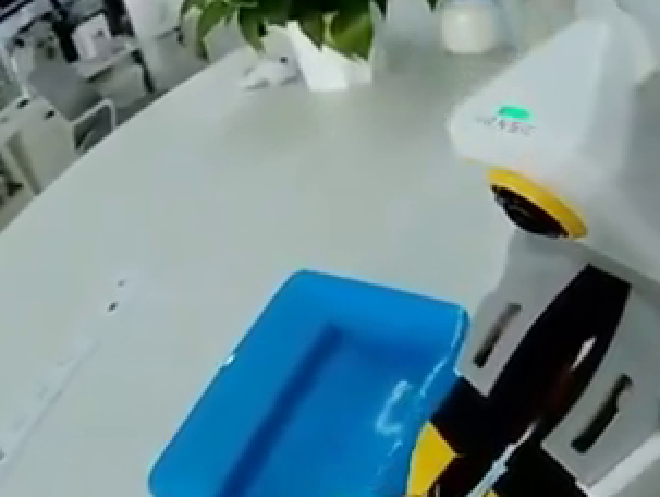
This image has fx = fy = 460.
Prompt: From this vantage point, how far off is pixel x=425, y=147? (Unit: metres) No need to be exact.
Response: about 0.49 m

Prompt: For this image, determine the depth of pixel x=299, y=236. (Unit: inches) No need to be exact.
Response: about 17 in

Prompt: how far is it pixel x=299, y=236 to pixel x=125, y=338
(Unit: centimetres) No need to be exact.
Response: about 20 cm

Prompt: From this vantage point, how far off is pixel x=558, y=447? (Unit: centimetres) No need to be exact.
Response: about 12 cm

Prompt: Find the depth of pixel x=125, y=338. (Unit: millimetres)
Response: about 406 mm

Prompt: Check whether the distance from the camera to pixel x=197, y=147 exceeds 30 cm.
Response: yes

